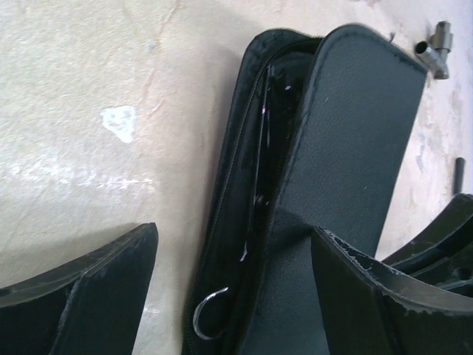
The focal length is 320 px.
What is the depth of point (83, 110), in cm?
13.4
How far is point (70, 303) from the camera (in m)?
0.075
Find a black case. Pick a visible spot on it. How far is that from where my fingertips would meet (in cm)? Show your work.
Where the fingertips would meet: at (232, 232), depth ≈ 14.8 cm
Black case: at (328, 92), depth ≈ 14.6 cm
Forward = object depth - fingertip depth = 14.6 - 14.8 = -0.2 cm
Right of the fingertips ≈ 4.4 cm
Down from the fingertips ≈ -6.5 cm
Total distance = √(forward² + right² + down²) = √((-0.2)² + 4.4² + (-6.5)²) = 7.9 cm
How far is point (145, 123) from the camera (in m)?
0.154
